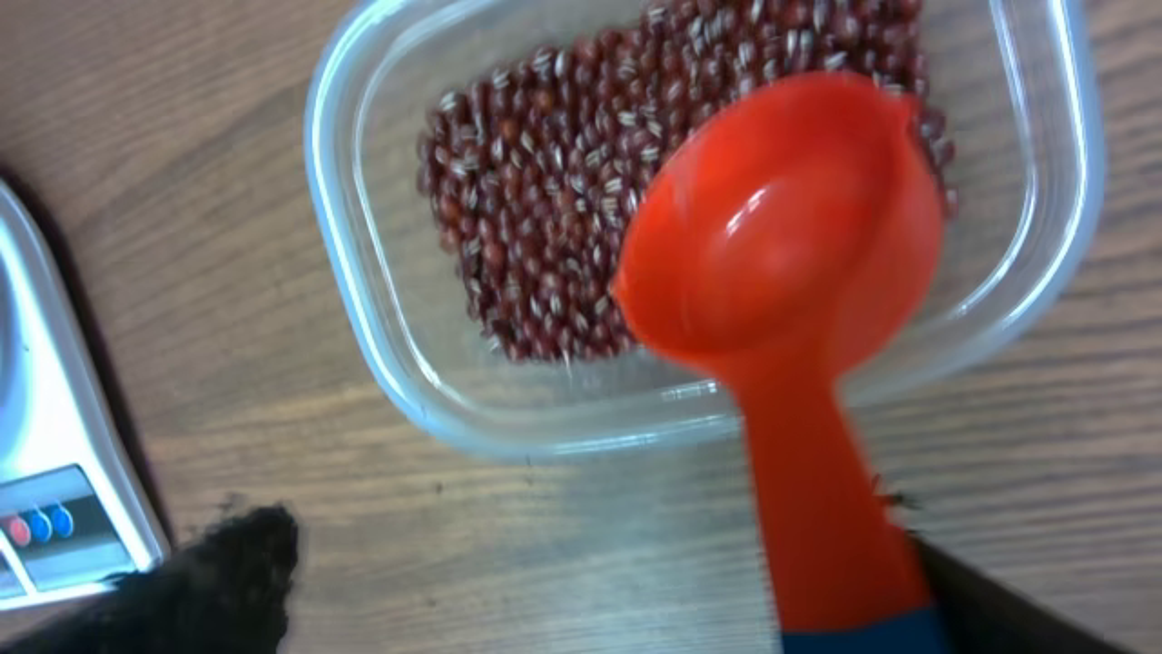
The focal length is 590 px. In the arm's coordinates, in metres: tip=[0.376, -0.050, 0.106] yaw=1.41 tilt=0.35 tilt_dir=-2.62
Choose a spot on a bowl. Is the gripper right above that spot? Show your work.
Bowl: pixel (413, 46)
Where the gripper would land: (651, 374)
Error right in the image ≈ -0.054 m
Error up in the image ≈ 0.094 m
Image right, in the arm's axes = (cos(yaw), sin(yaw)) = (cos(1.41), sin(1.41)) = (0.160, 0.987)
Image up, in the arm's axes = (-sin(yaw), cos(yaw)) = (-0.987, 0.160)
Move = error right * image right + error up * image up = -0.054 * (0.160, 0.987) + 0.094 * (-0.987, 0.160) = (-0.101, -0.038) m
New position = tip + move = (0.376, -0.050) + (-0.101, -0.038) = (0.275, -0.088) m
Distance to move = sqrt((-0.101)^2 + (-0.038)^2) = 0.108 m
Lined up (within 0.02 m)? 0.108 >= 0.02, so no
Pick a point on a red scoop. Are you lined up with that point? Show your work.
Red scoop: pixel (781, 253)
Where the gripper would land: (651, 374)
Error right in the image ≈ 0.034 m
Error up in the image ≈ 0.045 m
Image right, in the arm's axes = (cos(yaw), sin(yaw)) = (cos(1.41), sin(1.41)) = (0.160, 0.987)
Image up, in the arm's axes = (-sin(yaw), cos(yaw)) = (-0.987, 0.160)
Move = error right * image right + error up * image up = 0.034 * (0.160, 0.987) + 0.045 * (-0.987, 0.160) = (-0.039, 0.041) m
New position = tip + move = (0.376, -0.050) + (-0.039, 0.041) = (0.337, -0.009) m
Distance to move = sqrt((-0.039)^2 + 0.041^2) = 0.057 m
Lined up (within 0.02 m)? 0.057 >= 0.02, so no
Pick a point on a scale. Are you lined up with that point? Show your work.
Scale: pixel (82, 536)
Where the gripper would land: (651, 374)
Error right in the image ≈ -0.248 m
Error up in the image ≈ -0.087 m
Image right, in the arm's axes = (cos(yaw), sin(yaw)) = (cos(1.41), sin(1.41)) = (0.160, 0.987)
Image up, in the arm's axes = (-sin(yaw), cos(yaw)) = (-0.987, 0.160)
Move = error right * image right + error up * image up = -0.248 * (0.160, 0.987) + (-0.087) * (-0.987, 0.160) = (0.046, -0.259) m
New position = tip + move = (0.376, -0.050) + (0.046, -0.259) = (0.422, -0.309) m
Distance to move = sqrt(0.046^2 + (-0.259)^2) = 0.263 m
Lined up (within 0.02 m)? 0.263 >= 0.02, so no
